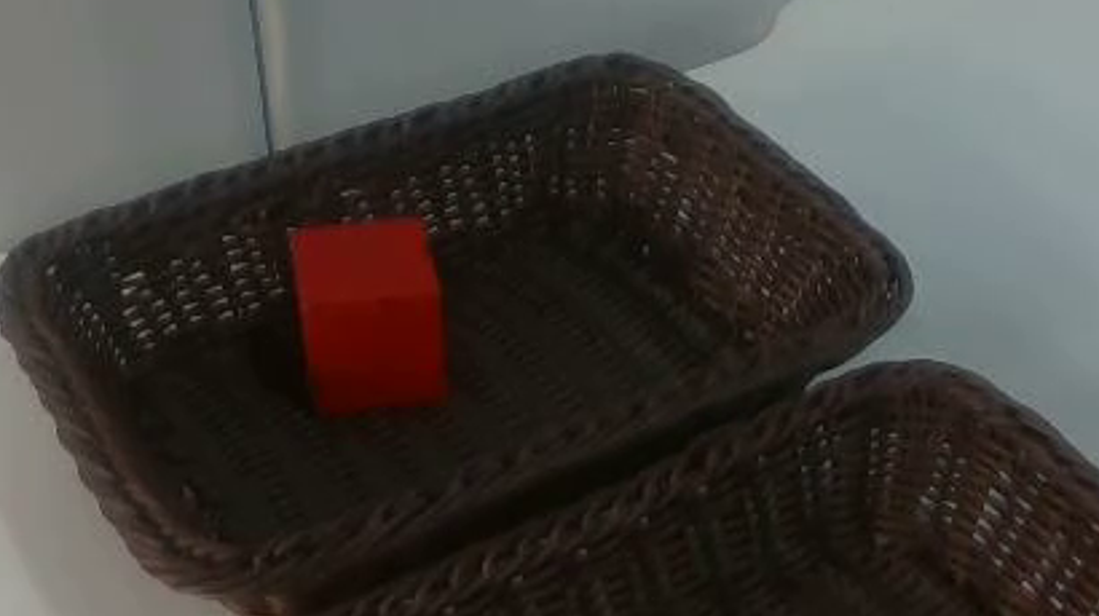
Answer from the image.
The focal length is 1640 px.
camera depth of the red cube = 57.7 centimetres
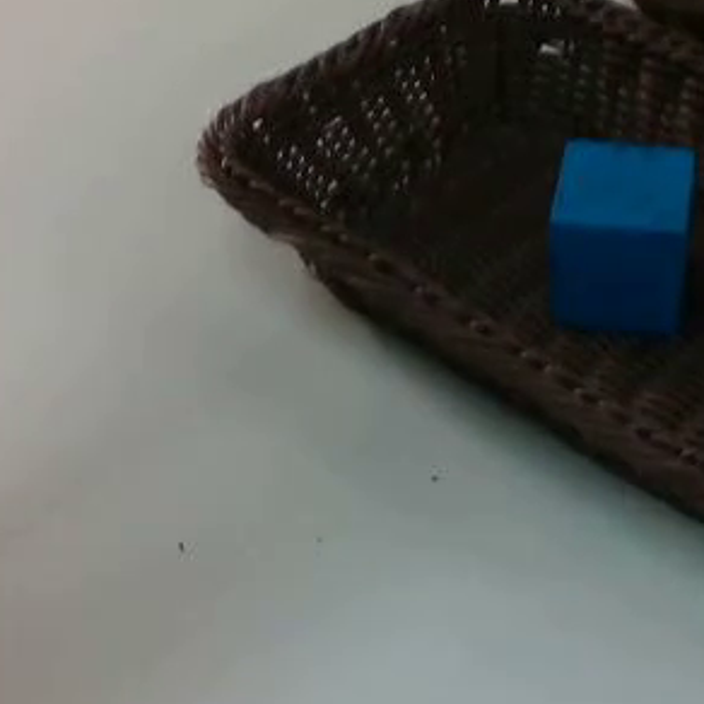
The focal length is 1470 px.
camera depth of the blue cube = 53.0 centimetres
